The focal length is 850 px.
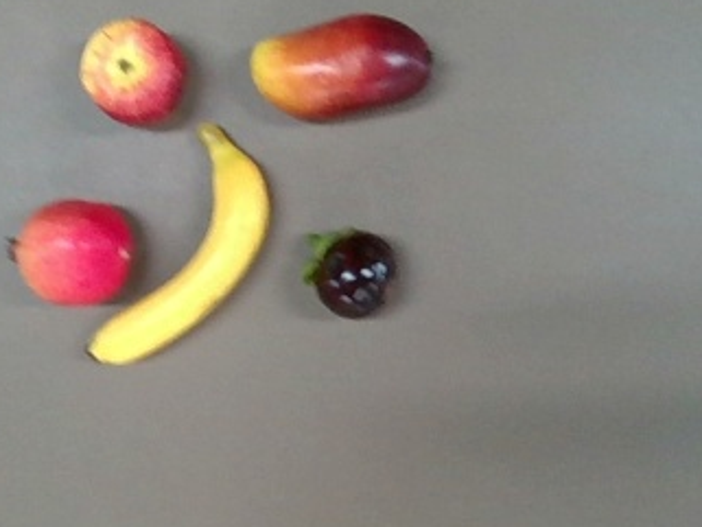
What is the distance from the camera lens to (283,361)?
0.63 meters

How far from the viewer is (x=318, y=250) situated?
1.975ft

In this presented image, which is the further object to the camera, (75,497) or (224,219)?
(75,497)

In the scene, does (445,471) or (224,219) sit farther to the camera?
(445,471)

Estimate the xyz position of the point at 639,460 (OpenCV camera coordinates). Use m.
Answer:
(0.212, 0.146, 0.647)

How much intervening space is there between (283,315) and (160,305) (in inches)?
3.67

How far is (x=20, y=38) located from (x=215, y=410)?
314mm

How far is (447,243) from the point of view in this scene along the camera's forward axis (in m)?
0.63

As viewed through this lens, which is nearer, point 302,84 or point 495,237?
point 302,84

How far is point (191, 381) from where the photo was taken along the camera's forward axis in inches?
24.90

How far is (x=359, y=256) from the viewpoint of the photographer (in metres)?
0.58

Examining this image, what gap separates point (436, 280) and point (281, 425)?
15.9 centimetres

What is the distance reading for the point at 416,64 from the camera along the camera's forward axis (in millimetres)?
580

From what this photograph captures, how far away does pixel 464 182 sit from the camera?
0.63m

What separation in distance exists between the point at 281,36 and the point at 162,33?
3.69 inches

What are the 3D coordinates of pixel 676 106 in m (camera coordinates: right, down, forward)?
(0.229, -0.111, 0.633)

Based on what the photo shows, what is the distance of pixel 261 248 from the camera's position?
62.8 cm

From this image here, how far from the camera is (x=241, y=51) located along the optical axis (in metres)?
0.62

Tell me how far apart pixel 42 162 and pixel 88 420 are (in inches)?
7.86

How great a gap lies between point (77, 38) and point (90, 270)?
180mm

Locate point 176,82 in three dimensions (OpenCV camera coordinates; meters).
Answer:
(-0.119, -0.122, 0.568)
